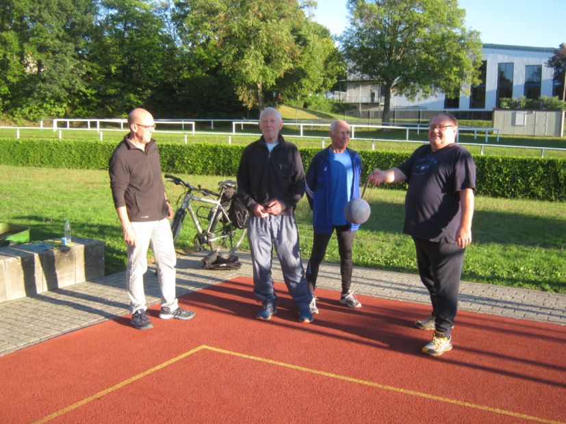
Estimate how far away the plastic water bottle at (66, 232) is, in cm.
711.3
